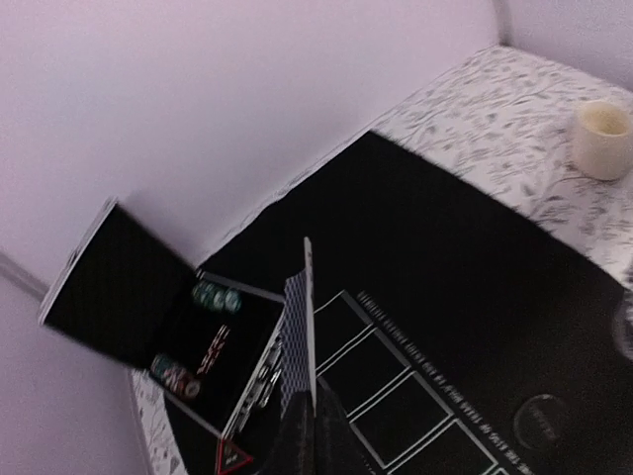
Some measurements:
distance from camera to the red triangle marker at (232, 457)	368 millimetres
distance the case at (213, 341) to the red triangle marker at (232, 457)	177 millimetres
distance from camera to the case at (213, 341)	478 millimetres
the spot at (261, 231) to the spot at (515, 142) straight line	478 millimetres
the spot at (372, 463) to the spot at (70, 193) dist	593 millimetres
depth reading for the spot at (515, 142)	487 millimetres
